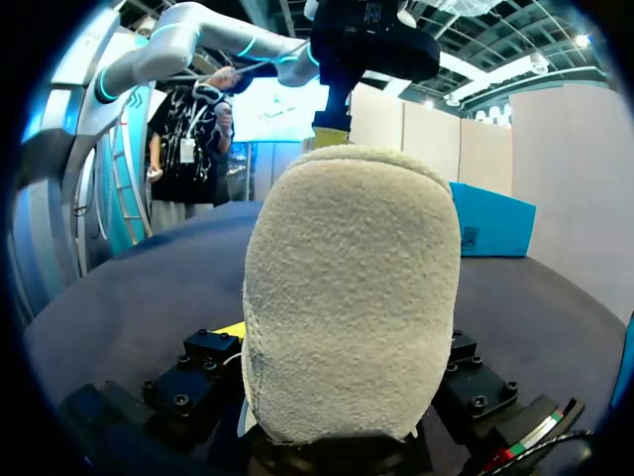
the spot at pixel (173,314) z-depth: 0.15 m
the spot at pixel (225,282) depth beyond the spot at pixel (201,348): 0.15 m
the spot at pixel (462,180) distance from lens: 2.04 m
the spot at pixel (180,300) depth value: 0.17 m
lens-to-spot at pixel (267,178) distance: 2.03 m
